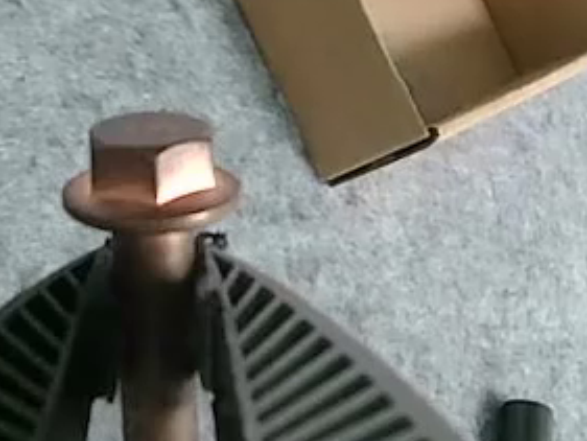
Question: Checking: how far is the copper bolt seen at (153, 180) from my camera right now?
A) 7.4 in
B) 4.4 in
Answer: B) 4.4 in

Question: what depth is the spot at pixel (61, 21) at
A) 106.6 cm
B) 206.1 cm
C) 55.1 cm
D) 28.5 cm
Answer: D) 28.5 cm

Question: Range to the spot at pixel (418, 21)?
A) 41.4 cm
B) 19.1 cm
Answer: A) 41.4 cm

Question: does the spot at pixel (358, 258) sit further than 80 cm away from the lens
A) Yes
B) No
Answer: B) No

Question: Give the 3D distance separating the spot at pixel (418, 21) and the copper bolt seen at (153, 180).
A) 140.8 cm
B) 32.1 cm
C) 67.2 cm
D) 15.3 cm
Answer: B) 32.1 cm

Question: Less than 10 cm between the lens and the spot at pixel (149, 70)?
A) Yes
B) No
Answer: B) No

